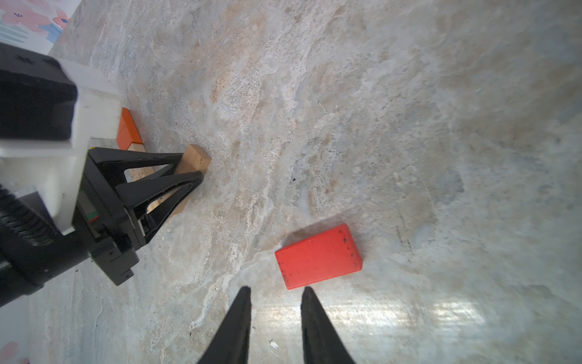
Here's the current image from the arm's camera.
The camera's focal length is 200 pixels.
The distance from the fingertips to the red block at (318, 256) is 6 cm.
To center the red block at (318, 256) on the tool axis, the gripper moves 3 cm to the right and 3 cm down.
